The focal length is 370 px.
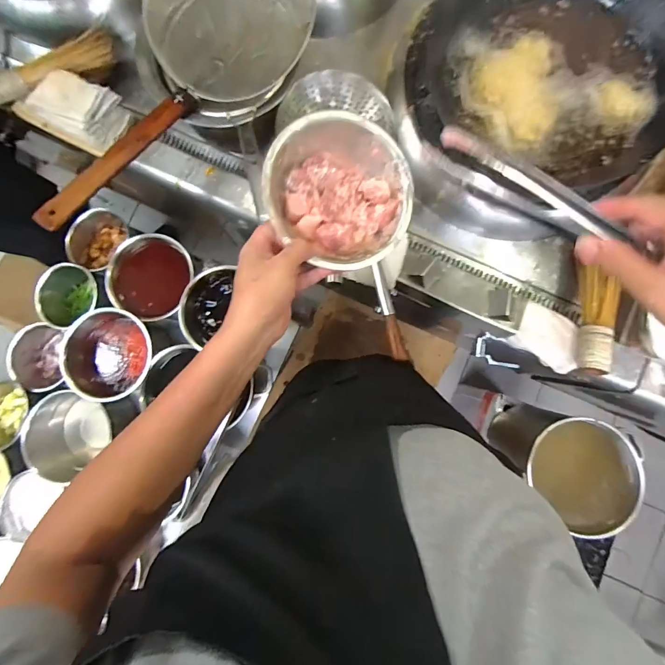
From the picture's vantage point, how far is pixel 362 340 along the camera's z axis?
1.57 meters

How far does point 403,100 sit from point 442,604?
770mm

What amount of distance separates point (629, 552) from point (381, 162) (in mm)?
1792

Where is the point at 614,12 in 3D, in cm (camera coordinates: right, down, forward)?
(48.5, -55.3, 62.1)

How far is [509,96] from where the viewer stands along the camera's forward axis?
614 mm

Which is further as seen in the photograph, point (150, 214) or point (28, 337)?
point (150, 214)

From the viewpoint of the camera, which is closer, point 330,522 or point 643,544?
point 330,522

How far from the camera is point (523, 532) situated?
0.893 ft

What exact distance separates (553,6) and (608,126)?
0.776 ft

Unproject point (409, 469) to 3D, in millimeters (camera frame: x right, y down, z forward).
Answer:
(54, 96, 274)

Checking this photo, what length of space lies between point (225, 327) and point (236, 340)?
1.7 cm

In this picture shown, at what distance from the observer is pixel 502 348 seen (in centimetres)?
88.8

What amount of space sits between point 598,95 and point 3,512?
1234 millimetres

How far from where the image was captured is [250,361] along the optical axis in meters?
0.36

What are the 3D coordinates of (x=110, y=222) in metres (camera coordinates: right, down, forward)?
(-0.441, -0.220, 0.718)

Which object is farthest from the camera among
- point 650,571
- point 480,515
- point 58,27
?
point 650,571

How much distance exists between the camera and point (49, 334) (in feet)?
2.41

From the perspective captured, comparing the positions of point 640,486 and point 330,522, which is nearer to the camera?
point 330,522

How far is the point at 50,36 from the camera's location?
30.32 inches

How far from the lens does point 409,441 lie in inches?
11.68

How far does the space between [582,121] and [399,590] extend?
749mm

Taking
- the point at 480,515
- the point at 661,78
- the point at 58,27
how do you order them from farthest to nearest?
the point at 58,27 → the point at 661,78 → the point at 480,515

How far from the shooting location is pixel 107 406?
0.65 metres
